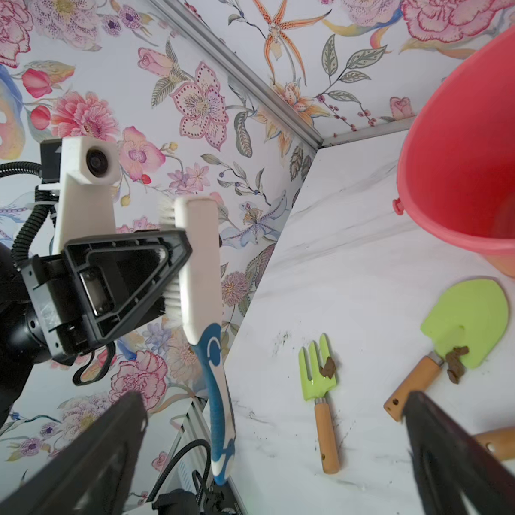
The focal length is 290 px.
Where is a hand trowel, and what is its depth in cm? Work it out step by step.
Pixel: (468, 317)
Opposite edges: (396, 421), (496, 281)
Span in the image = √((496 - 396)² + (421 - 281)²) = 172 px
Physical span ≈ 19.2 cm
Depth = focal length · physical span / span in the image = 290 · 19.2 / 172 = 32.4 cm
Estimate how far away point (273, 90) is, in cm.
71.3
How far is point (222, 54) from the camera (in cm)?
64.7
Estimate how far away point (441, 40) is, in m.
0.43
